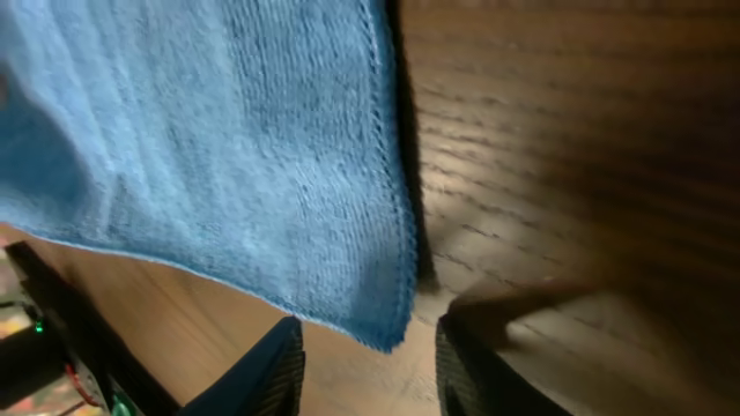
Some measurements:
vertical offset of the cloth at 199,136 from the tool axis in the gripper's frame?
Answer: 3.9 centimetres up
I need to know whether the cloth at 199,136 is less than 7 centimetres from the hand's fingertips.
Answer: no
